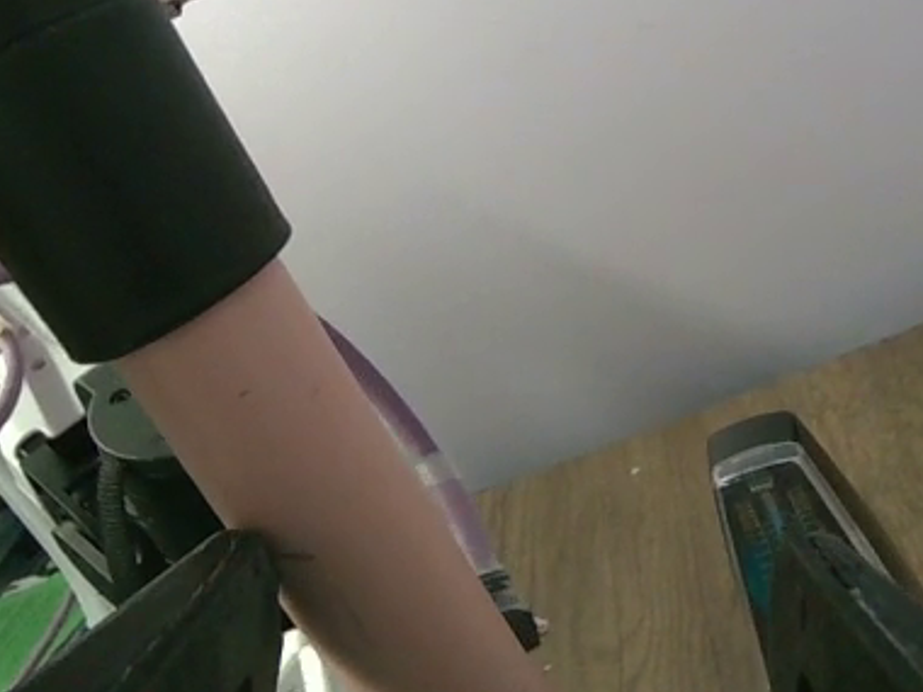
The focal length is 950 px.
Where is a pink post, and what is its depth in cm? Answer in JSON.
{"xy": [370, 583], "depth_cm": 10.4}
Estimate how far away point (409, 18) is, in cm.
76.3
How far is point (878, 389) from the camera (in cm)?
70.3
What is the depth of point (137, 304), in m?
0.10
